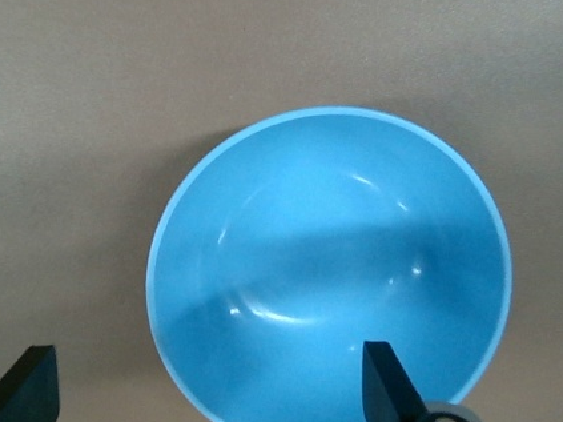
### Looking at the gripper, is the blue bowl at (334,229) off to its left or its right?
Looks like right.

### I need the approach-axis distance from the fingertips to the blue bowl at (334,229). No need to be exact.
7 centimetres from the fingertips.

